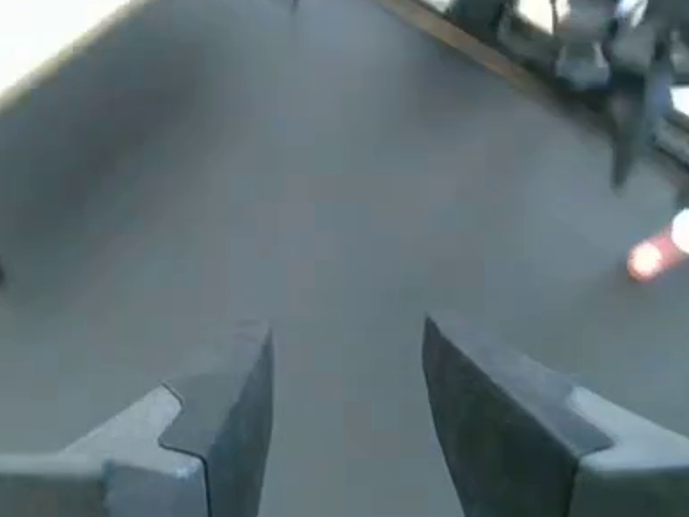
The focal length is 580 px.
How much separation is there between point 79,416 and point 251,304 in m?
0.13

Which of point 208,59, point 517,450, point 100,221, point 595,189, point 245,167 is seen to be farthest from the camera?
point 595,189

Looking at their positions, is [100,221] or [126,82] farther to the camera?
[126,82]

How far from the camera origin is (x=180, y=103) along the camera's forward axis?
1.551 feet

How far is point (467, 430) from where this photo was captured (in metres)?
0.09

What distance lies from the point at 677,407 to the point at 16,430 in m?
0.48

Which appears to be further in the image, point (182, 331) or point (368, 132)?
point (368, 132)

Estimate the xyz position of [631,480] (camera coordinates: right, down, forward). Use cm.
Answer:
(2.5, 2.0, 5.4)

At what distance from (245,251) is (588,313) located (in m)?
0.29

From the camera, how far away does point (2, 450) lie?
0.31 metres

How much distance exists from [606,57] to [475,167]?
184mm

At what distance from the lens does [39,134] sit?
1.372ft

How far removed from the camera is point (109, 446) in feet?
0.19

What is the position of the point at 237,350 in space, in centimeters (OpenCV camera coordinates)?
(-1.6, 1.4, 8.6)

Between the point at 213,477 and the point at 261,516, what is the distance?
311 mm

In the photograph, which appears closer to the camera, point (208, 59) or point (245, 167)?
point (245, 167)

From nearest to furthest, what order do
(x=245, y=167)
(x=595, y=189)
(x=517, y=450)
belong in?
1. (x=517, y=450)
2. (x=245, y=167)
3. (x=595, y=189)

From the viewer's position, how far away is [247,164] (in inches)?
18.28

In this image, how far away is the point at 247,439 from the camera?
79 millimetres

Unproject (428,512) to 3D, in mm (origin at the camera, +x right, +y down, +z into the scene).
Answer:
(53, 161, 376)

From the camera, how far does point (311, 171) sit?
0.48m

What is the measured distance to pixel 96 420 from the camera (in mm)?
337

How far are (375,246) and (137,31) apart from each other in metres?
0.29
